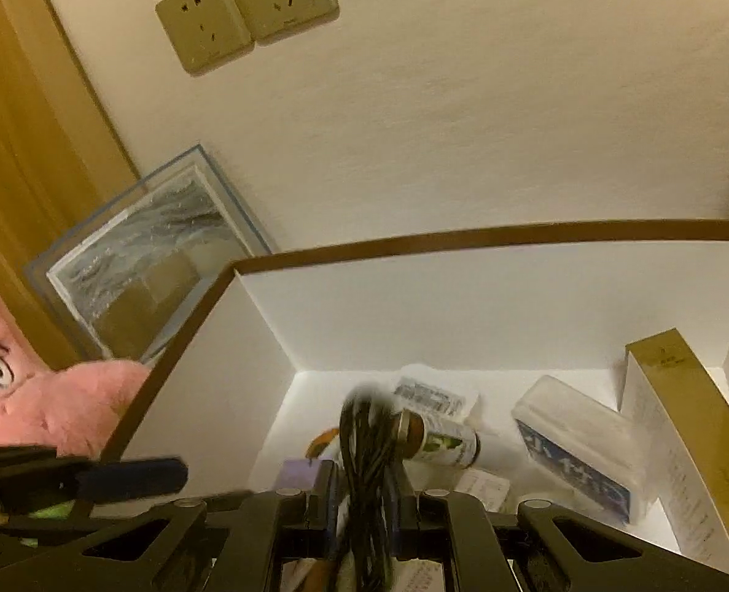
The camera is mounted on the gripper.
1. Can you see whether point (304, 84) or the gold carton at (712, 459) is farther from the camera?
point (304, 84)
2. Can you estimate how far the gold carton at (712, 459) is from the small brown bottle at (440, 438) in meters? Roughly is fine.
approximately 0.13 m
3. How far is the pink star plush at (10, 391) from the brown-rimmed white box at (262, 330) in meters? Roughly is fine.
approximately 0.21 m
4. How much further away from here is the brown-rimmed white box at (262, 330) than the small brown bottle at (440, 438) in meters? Roughly is fine.
approximately 0.13 m
5. What is the Euclidean distance between point (268, 121) and point (31, 447) in meters? Roughly is fine.
approximately 0.35 m
6. From this vantage point, how far off is the pink star plush at (10, 391) in meters? Roughly is fine.
approximately 0.26 m
7. In this picture, how far from the camera is point (210, 65) in meters? Roughly is fine.
approximately 0.39 m
8. Check which of point (31, 447) and point (623, 231) is farther from the camera.
point (623, 231)
